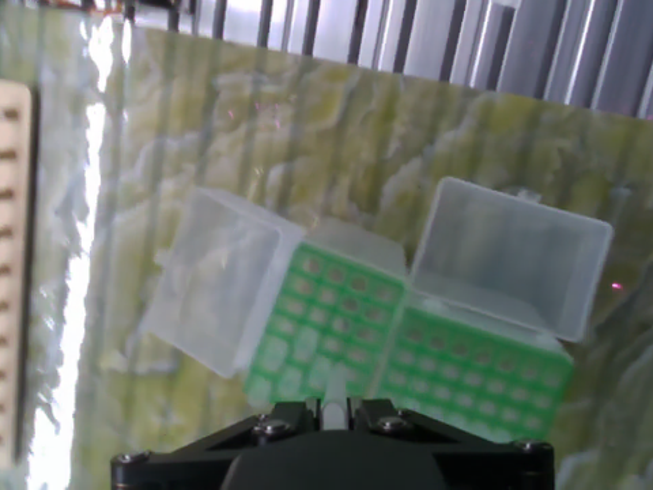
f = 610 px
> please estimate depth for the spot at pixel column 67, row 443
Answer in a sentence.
The estimated depth of the spot at pixel column 67, row 443 from the camera is 64.5 centimetres.
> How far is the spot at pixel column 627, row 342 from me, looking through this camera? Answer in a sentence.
In this image, the depth of the spot at pixel column 627, row 342 is roughly 54.3 centimetres.
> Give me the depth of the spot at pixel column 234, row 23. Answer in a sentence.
Relative to the camera, the spot at pixel column 234, row 23 sits at a depth of 52.8 centimetres.
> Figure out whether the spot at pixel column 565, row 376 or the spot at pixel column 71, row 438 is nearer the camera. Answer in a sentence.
Depth-wise, of the spot at pixel column 71, row 438 and the spot at pixel column 565, row 376, the nearer is the spot at pixel column 565, row 376.
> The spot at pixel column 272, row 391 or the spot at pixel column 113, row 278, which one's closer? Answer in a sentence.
Checking the spot at pixel column 113, row 278 against the spot at pixel column 272, row 391, the one with less depth is the spot at pixel column 272, row 391.
